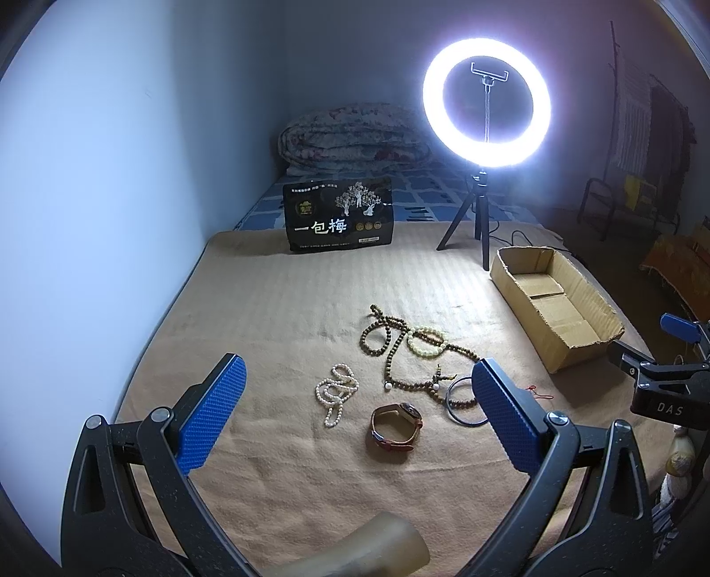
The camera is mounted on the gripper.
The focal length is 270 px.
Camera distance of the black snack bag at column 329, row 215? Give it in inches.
22.8 in
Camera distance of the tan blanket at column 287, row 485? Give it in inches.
9.1 in
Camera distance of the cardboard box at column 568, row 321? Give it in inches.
15.2 in
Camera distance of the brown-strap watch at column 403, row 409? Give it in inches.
11.4 in
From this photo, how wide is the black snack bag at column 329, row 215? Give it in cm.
15.3 cm
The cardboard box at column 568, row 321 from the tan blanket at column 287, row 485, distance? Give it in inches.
20.3 in
